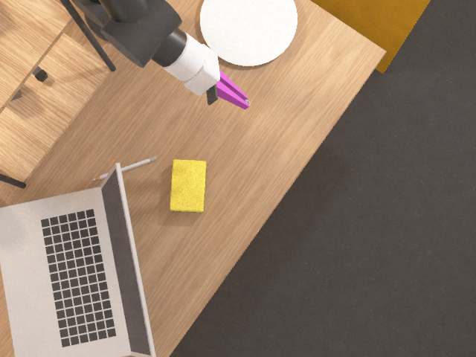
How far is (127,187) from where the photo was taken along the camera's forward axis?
1.424m

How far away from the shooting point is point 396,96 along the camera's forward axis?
2.070m

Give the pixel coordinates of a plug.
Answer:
[40,74]

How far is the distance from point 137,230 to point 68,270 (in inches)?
6.39

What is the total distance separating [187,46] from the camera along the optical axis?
3.729 feet

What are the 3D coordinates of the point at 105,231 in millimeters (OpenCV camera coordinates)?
(-272, 110, 1401)

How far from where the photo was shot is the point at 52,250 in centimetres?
139.8

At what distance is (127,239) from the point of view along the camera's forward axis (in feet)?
3.983

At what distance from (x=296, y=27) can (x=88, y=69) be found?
0.451m

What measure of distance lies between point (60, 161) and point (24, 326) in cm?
34.6

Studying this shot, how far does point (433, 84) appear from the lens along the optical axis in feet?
6.797

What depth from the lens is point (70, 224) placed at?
4.606 ft

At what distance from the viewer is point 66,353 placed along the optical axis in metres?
1.369

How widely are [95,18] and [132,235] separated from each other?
454 mm

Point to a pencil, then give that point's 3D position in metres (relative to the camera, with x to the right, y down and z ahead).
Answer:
[130,166], at (-0.225, -0.024, 1.422)

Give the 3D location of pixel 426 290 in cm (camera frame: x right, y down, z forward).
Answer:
(55.2, 32.8, 198.8)

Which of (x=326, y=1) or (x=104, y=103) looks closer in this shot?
(x=104, y=103)

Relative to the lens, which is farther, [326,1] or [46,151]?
[326,1]
